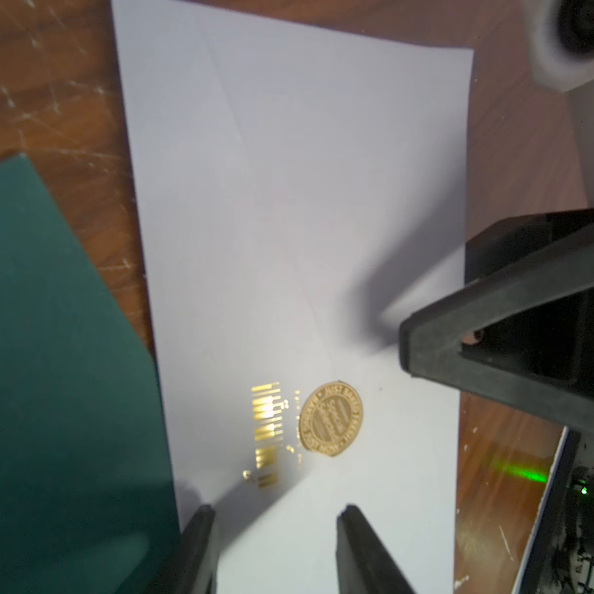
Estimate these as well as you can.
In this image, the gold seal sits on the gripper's right.
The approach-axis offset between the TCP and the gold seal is 2.9 centimeters.
